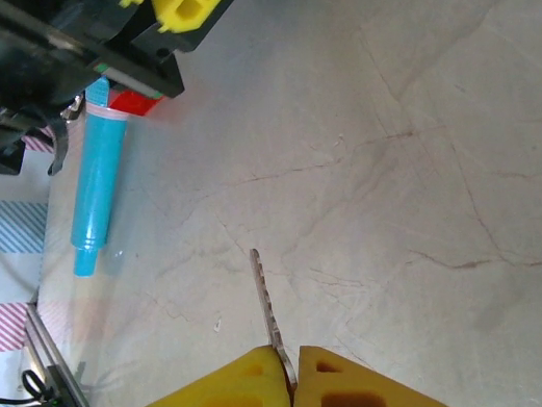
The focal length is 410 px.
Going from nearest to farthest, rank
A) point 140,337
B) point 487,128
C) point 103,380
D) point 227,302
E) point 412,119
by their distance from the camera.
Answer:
point 487,128 → point 412,119 → point 227,302 → point 140,337 → point 103,380

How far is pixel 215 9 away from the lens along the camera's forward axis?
0.18m

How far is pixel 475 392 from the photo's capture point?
0.416 feet

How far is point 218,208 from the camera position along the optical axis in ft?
0.84

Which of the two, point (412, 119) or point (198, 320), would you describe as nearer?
point (412, 119)

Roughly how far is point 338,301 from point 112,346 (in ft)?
0.94

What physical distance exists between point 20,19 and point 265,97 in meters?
0.12

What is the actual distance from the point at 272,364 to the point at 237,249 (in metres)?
0.16

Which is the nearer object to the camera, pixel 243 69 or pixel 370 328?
pixel 370 328

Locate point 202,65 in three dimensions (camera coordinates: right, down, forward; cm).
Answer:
(-4.8, -9.7, 29.1)

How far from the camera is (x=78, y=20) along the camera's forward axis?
0.486ft

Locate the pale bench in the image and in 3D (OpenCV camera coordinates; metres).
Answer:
(457, 123), at (0.065, -0.028, 0.141)

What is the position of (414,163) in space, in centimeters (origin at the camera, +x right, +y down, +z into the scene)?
(5.4, -1.5, 15.3)

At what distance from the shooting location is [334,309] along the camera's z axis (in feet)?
0.58

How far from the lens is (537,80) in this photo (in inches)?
4.82

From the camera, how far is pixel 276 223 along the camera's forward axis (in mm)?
212

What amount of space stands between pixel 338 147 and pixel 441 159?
0.166 ft

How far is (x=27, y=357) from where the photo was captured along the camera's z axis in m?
0.68
